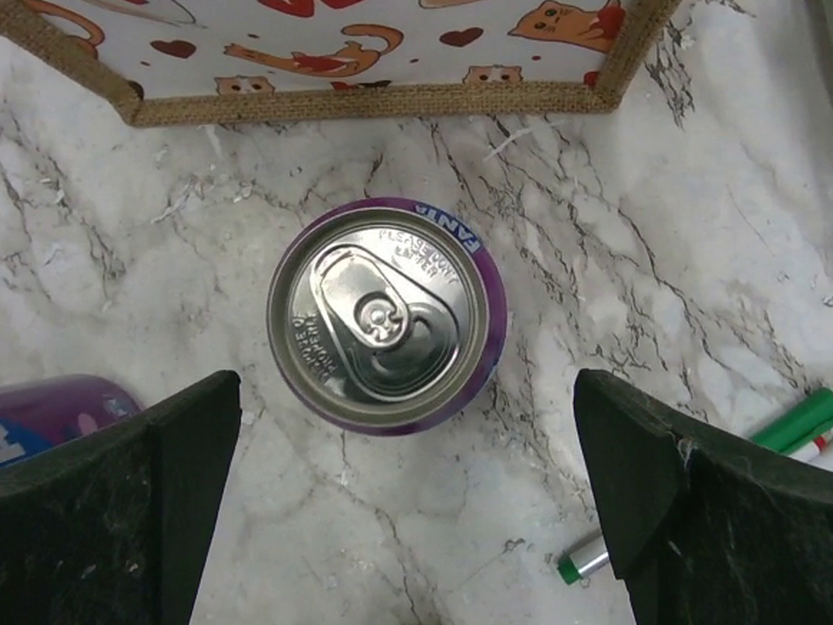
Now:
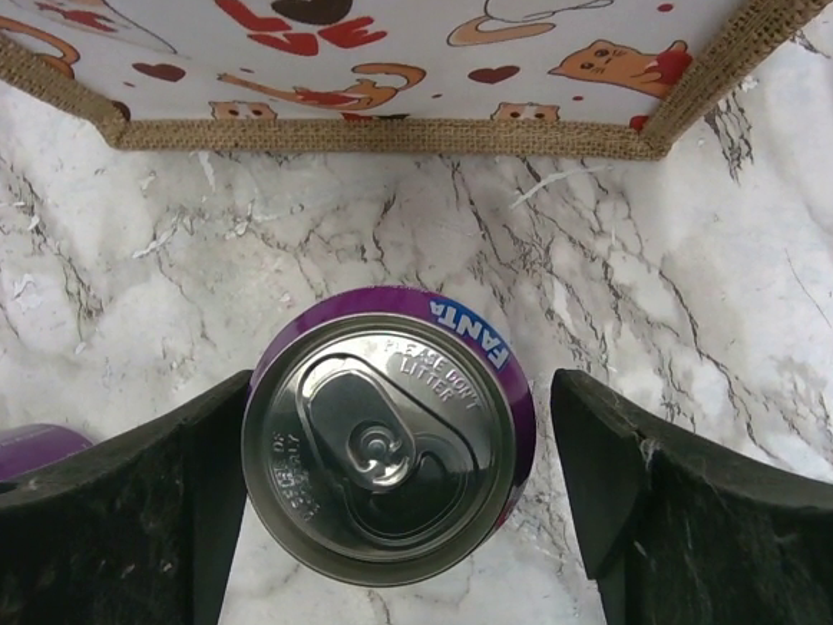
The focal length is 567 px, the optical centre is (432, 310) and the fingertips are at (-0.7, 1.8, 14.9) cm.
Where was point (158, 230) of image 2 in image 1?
[172, 197]
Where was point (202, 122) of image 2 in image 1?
[208, 98]
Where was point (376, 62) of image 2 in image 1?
[361, 23]
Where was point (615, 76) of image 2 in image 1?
[565, 34]
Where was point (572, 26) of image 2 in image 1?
out of view
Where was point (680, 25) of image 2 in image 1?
out of view
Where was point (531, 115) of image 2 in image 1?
[497, 77]
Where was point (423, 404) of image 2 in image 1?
[413, 279]
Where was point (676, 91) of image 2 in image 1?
[616, 43]
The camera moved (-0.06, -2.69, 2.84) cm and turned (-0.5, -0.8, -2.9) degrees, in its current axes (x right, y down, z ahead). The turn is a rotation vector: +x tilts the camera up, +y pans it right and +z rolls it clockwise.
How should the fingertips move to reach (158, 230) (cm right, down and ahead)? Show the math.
Match in image 1: (172, 197)
Lens distortion: small
Corrected for the turn = (172, 197) rotated by (0.5, 0.8, 2.9) degrees = (187, 180)
Parallax in y = 180 - 230 = -50 px
Pixels from centre = 180 - 310 = -130 px
Depth = (focal length * move down - pixels from centre * move ahead) / parallax = (567 * (-2.69) - (-130) * 2.84) / (-50) = (-1525.23 - (-369.2)) / (-50) = -1156.03 / (-50) = 23.1 cm
Right of the camera = (x - centre x) * depth / focal length = (158 - 432) * 23.1 / 567 = -11.2 cm
Down from the camera = (y - centre y) * depth / focal length = (230 - 310) * 23.1 / 567 = -3.3 cm
Offset = (right, down, depth) - fingertips = (-11.2, -3.3, 23.1) - (-0.7, 1.8, 14.9) = (-10.5, -5.1, 8.2) cm
Would the fingertips close on that exact spot? no
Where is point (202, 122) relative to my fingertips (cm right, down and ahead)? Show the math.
Match in image 1: (208, 98)
Lens distortion: small
Corrected for the turn = (208, 98) rotated by (0.5, 0.8, 2.9) degrees = (227, 83)
Parallax in y = 83 - 122 = -39 px
Pixels from centre = 83 - 310 = -227 px
Depth = (focal length * move down - pixels from centre * move ahead) / parallax = (567 * (-2.69) - (-227) * 2.84) / (-39) = (-1525.23 - (-644.68)) / (-39) = -880.55 / (-39) = 22.6 cm
Right of the camera = (x - centre x) * depth / focal length = (202 - 432) * 22.6 / 567 = -9.2 cm
Down from the camera = (y - centre y) * depth / focal length = (122 - 310) * 22.6 / 567 = -7.5 cm
Offset = (right, down, depth) - fingertips = (-9.2, -7.5, 22.6) - (-0.7, 1.8, 14.9) = (-8.5, -9.3, 7.7) cm
Would the fingertips close on that exact spot? no
